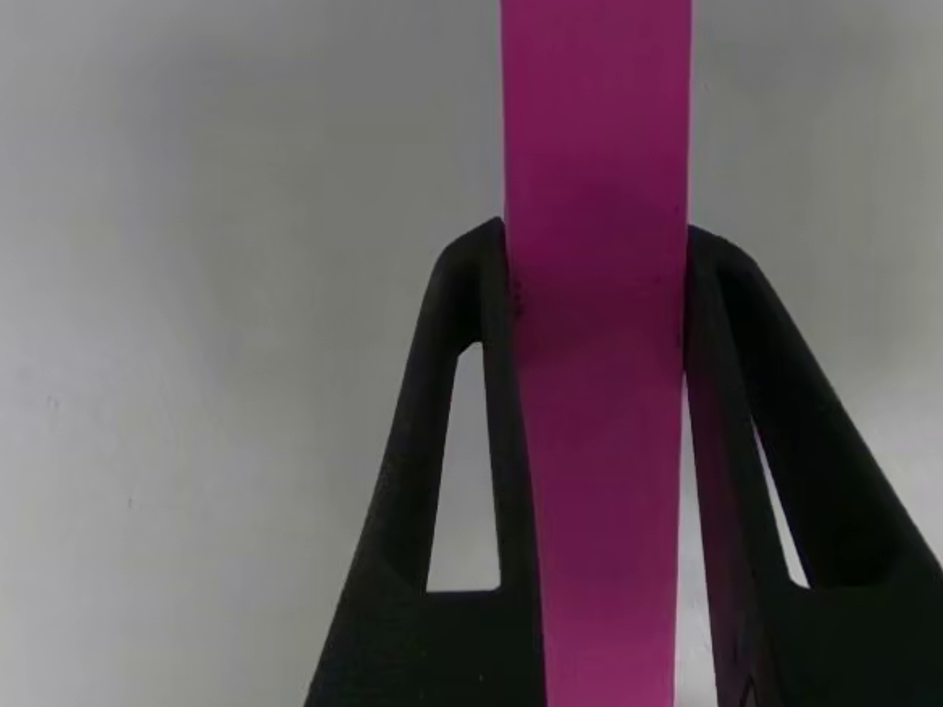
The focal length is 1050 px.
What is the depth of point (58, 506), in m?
0.158
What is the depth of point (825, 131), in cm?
14.4
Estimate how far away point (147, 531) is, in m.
0.159
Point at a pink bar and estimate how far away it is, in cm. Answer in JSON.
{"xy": [598, 21], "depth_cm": 10.6}
